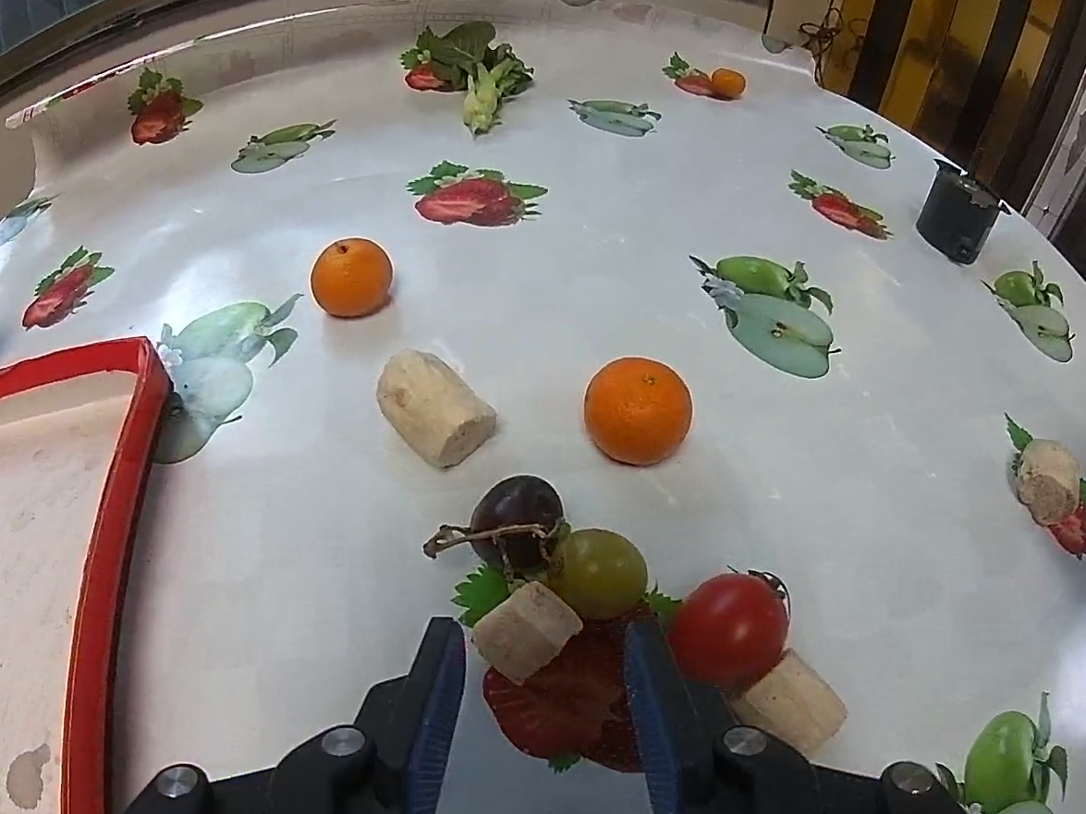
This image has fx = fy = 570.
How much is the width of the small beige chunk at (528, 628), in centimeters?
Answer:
2.5 cm
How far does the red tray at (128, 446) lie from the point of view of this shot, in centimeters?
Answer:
15.8 cm
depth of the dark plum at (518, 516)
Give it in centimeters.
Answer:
15.6 cm
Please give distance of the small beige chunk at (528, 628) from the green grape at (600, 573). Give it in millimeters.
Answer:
26 mm
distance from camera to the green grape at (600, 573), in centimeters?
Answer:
15.1 cm
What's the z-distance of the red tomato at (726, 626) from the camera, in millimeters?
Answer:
138 mm
